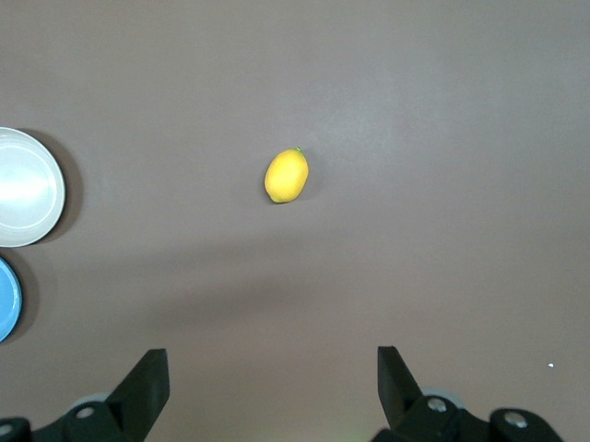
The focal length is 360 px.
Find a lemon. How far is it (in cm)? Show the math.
Position in the image: (288, 172)
Endpoints: (265, 186), (307, 166)
Apparent size = √((307 - 265)² + (186 - 166)²) = 47 px
True size ≈ 7.2 cm
Depth = focal length · true size / apparent size = 360 · 7.2 / 47 = 55.1 cm
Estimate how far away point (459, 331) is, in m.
0.628
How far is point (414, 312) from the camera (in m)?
0.624
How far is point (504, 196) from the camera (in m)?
0.592
